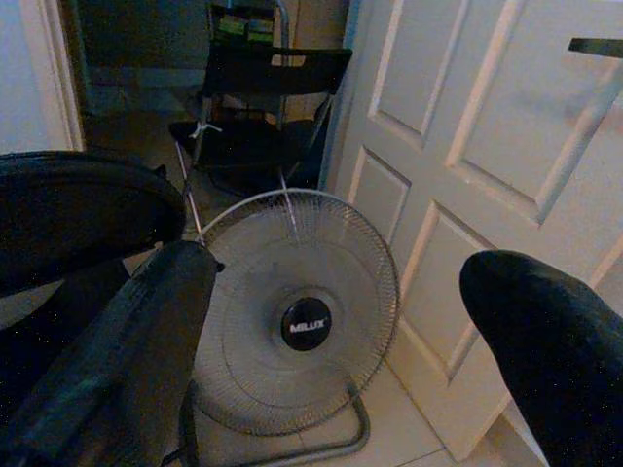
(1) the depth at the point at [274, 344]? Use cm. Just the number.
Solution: 62.5
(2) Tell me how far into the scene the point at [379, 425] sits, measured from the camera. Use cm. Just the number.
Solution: 86.4
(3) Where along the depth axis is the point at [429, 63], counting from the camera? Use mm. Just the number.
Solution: 766
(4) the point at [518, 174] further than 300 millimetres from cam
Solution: Yes.
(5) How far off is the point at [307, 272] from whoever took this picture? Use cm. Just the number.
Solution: 63.6
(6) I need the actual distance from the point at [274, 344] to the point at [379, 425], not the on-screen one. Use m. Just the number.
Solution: 0.402
